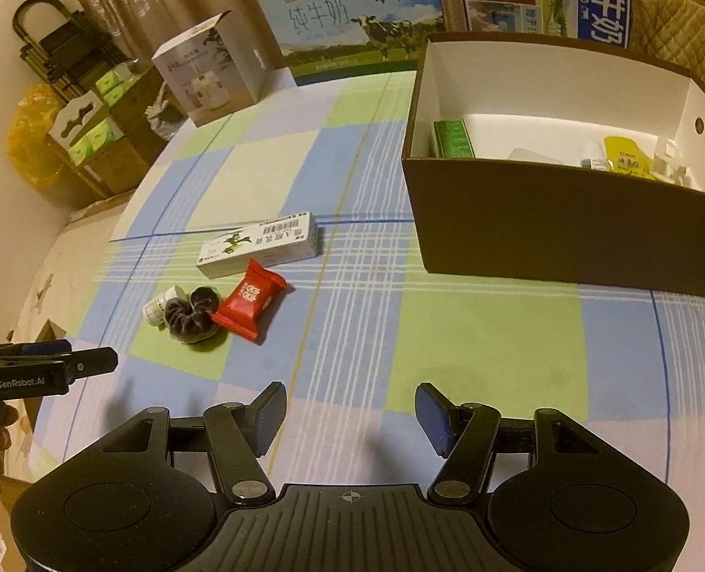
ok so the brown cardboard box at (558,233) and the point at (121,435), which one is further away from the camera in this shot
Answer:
The brown cardboard box at (558,233)
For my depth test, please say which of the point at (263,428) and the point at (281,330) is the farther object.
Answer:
The point at (281,330)
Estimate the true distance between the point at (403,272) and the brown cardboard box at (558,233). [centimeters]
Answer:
13 cm
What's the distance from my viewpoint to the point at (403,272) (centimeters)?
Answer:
29 cm
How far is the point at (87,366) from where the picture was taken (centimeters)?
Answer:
19 cm
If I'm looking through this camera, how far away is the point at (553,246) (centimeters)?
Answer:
21 cm
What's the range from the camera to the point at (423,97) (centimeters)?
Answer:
25 cm
